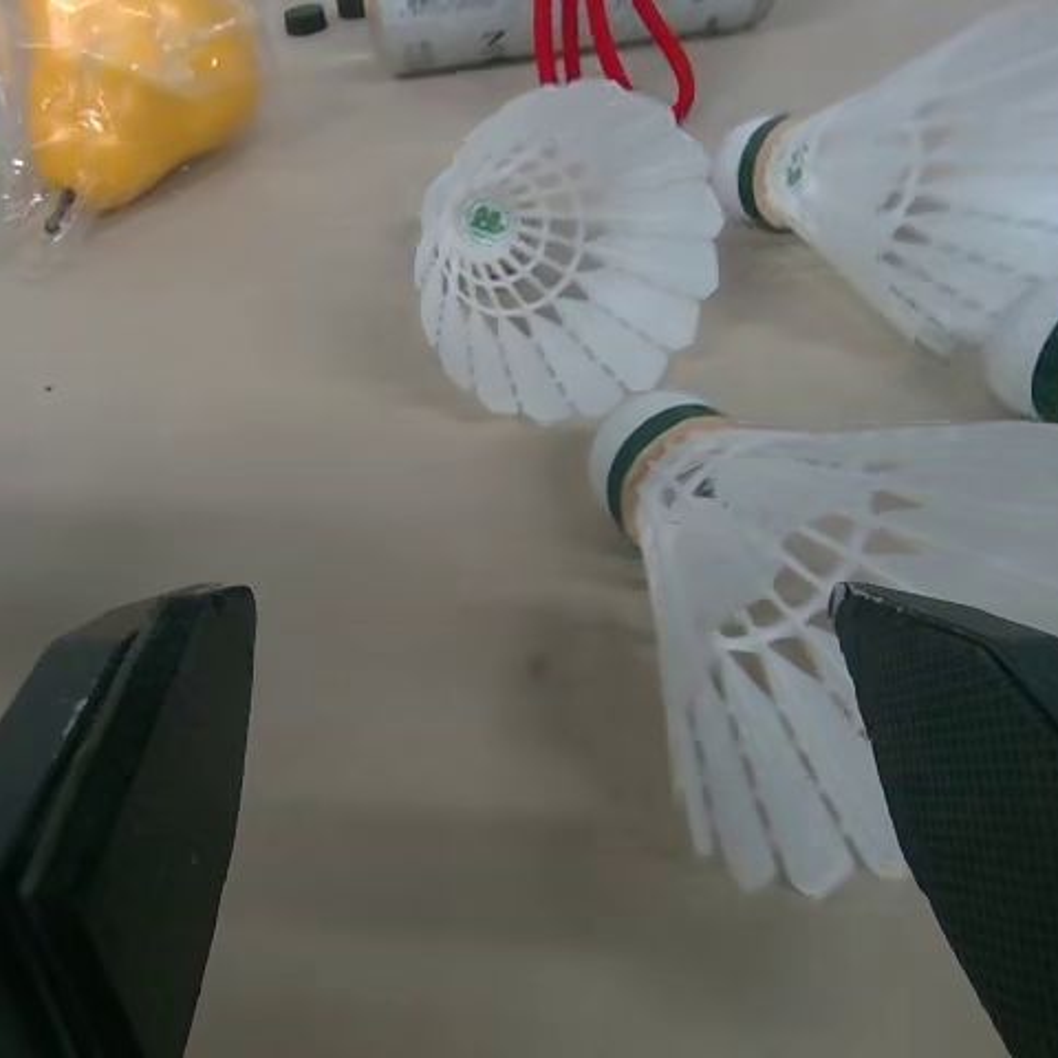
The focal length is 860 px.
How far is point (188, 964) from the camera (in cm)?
7.0
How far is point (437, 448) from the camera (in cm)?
19.0
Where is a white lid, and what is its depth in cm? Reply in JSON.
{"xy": [1012, 351], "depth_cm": 16.9}
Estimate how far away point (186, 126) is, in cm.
28.7
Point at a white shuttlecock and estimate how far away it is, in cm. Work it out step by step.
Position in the image: (567, 254)
Opposite edges: (546, 86), (593, 415)
Apparent size = sqrt((593 - 546)^2 + (415 - 86)^2) = 332 px
Actual size: about 7.2 cm
Depth = focal length * actual size / apparent size = 860 * 7.2 / 332 = 18.7 cm
